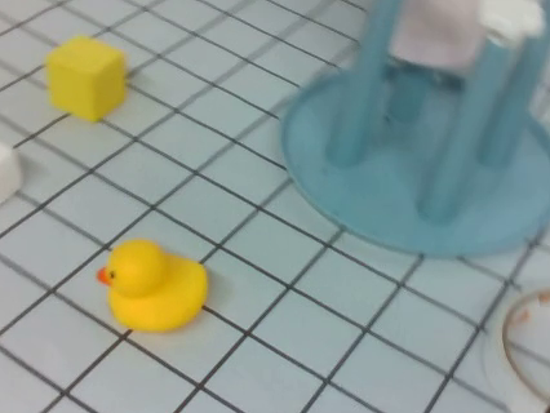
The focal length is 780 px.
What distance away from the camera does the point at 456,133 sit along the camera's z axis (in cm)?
36.9

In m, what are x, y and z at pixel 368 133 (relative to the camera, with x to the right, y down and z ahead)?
(0.051, -0.039, 0.423)

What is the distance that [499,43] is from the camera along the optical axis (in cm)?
33.5

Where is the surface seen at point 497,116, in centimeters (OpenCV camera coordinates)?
(11.8, -4.7, 41.7)

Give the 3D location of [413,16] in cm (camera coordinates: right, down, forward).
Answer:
(6.9, -9.4, 39.2)

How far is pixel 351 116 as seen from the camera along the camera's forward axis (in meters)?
0.412

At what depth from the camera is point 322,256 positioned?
38.5 cm

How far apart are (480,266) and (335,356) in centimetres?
9.6

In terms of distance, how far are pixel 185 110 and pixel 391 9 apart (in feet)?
0.468

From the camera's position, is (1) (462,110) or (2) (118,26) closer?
(1) (462,110)

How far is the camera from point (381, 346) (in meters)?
0.351

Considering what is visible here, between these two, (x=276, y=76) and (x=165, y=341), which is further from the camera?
(x=276, y=76)

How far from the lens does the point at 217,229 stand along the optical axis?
1.287 ft

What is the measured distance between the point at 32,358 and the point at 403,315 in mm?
167

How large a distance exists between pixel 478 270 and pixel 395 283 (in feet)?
0.144

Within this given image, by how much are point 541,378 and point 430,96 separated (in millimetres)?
191

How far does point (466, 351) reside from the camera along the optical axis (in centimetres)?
35.4

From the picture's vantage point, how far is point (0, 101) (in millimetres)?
447

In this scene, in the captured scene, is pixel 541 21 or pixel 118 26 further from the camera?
pixel 118 26

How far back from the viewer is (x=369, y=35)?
1.252ft

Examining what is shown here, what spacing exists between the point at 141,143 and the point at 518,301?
0.703 ft
